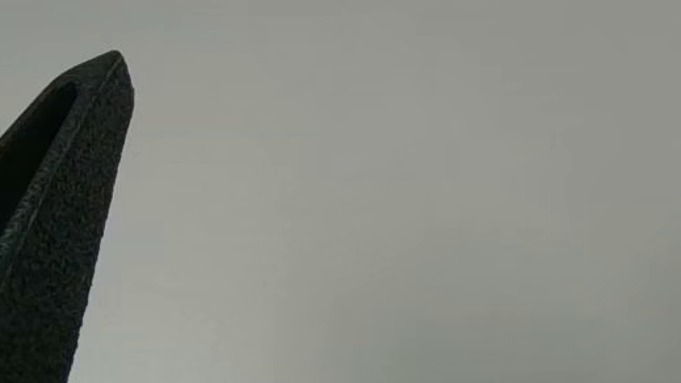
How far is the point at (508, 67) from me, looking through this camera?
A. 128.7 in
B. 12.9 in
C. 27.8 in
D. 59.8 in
B

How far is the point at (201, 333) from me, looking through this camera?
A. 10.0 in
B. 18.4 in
A

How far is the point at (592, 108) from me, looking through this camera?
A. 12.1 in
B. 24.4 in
A

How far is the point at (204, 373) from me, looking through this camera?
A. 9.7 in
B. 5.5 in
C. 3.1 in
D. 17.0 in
A

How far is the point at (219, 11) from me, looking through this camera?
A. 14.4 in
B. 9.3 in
A

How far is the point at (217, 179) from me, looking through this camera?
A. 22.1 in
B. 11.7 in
B

